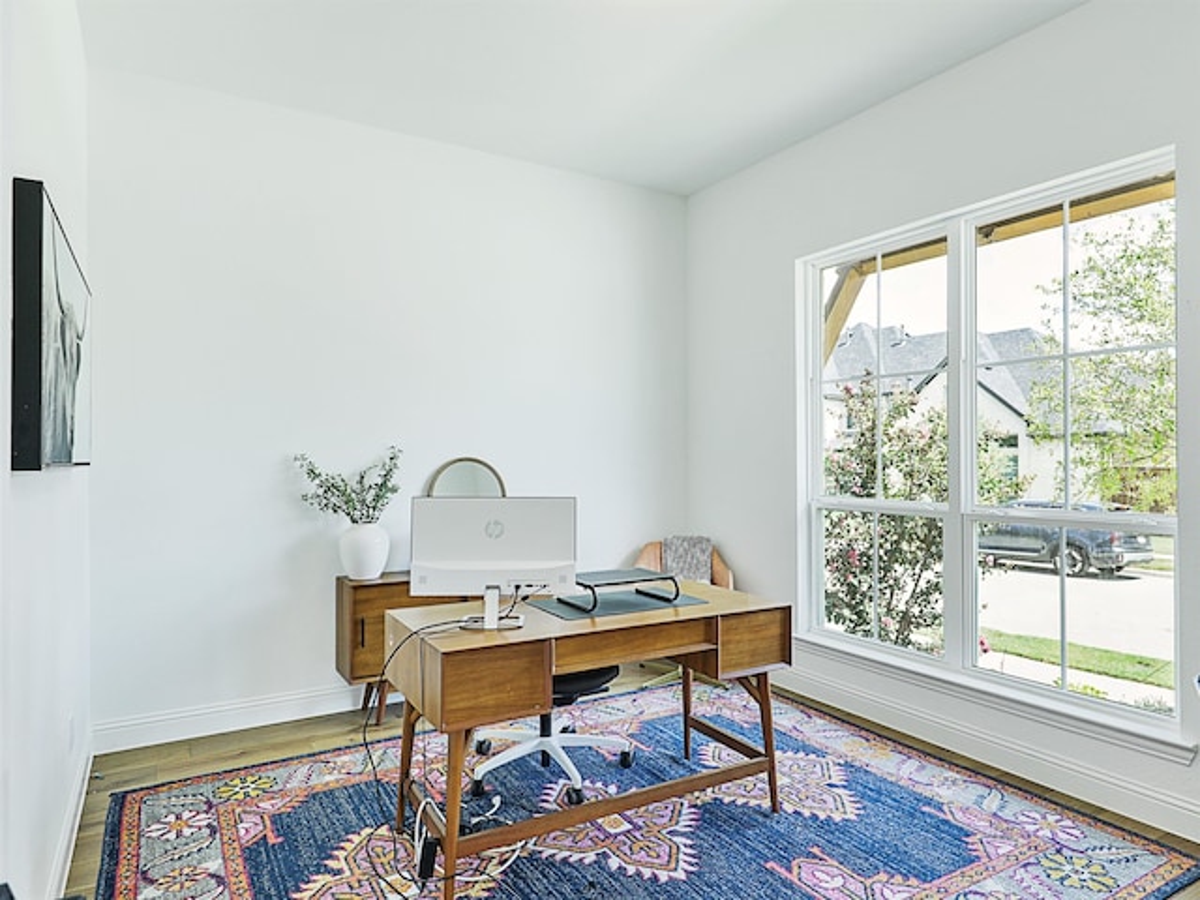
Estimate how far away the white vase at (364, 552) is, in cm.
348.4
